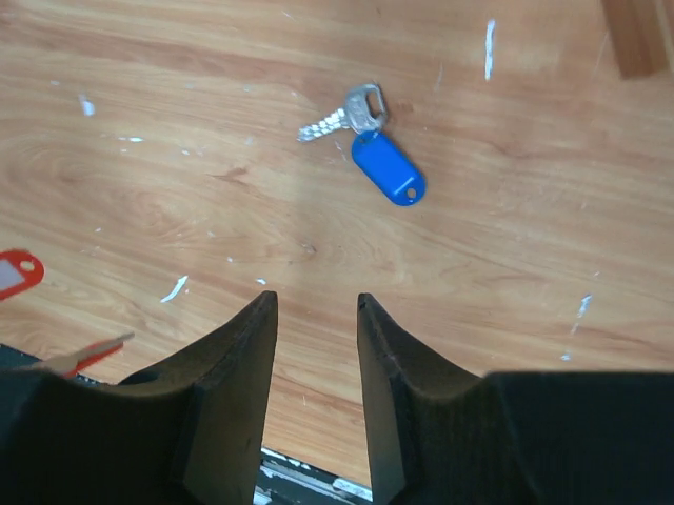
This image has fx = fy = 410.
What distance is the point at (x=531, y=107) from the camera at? roughly 7.9 in
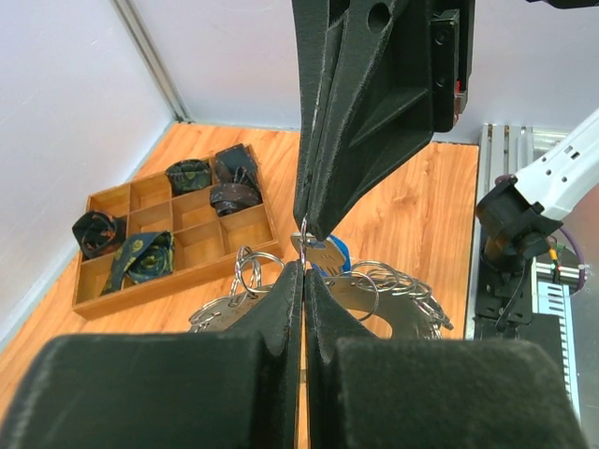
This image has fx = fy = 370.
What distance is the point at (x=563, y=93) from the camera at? roughly 25.1 in
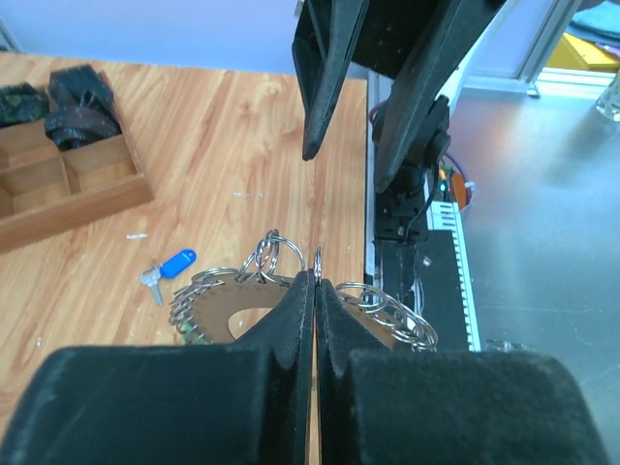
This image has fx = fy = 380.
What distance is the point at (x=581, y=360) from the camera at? roughly 16.3 in
